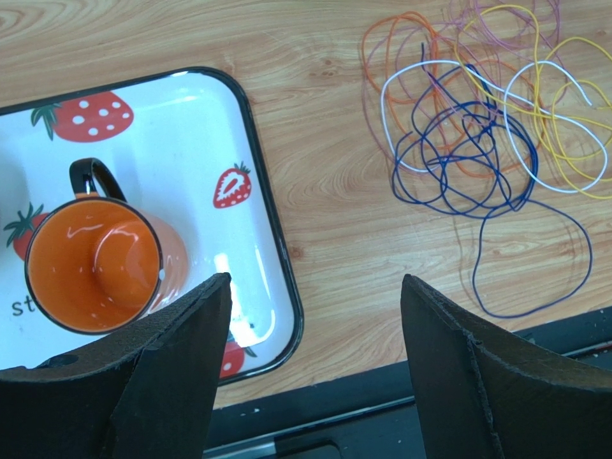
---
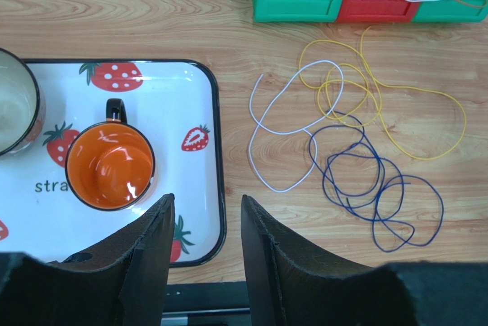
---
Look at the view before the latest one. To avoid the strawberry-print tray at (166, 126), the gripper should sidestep right.
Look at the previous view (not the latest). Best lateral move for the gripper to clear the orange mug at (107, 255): right.
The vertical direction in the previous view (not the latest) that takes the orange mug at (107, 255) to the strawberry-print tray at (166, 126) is up.
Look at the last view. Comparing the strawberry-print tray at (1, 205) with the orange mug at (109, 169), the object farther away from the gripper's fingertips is the strawberry-print tray.
